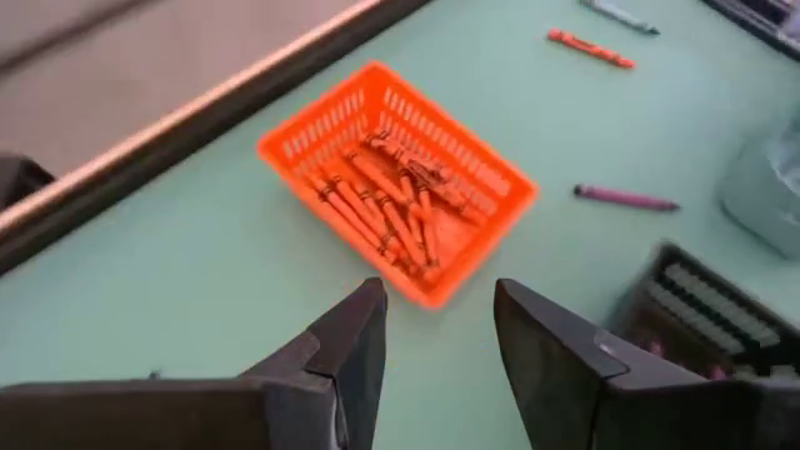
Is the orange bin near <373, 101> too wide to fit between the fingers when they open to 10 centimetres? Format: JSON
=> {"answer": true}
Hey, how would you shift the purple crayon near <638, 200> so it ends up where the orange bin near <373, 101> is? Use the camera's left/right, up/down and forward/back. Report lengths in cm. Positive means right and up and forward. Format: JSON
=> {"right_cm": -22.1, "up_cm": 7.5, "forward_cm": -2.3}
